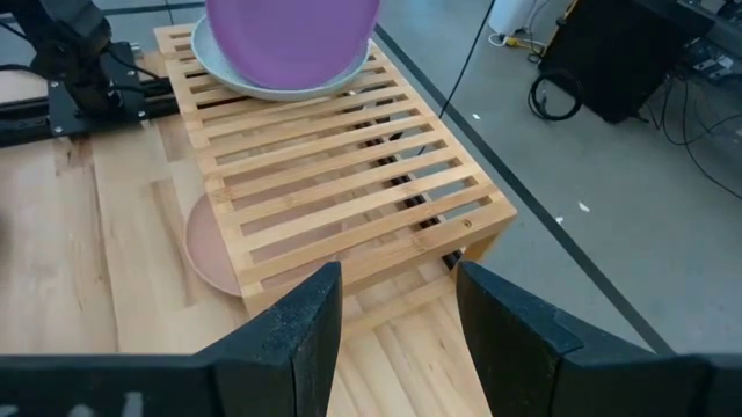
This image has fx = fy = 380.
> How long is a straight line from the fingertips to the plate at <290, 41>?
0.332m.
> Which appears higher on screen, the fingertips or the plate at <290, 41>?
The plate at <290, 41>.
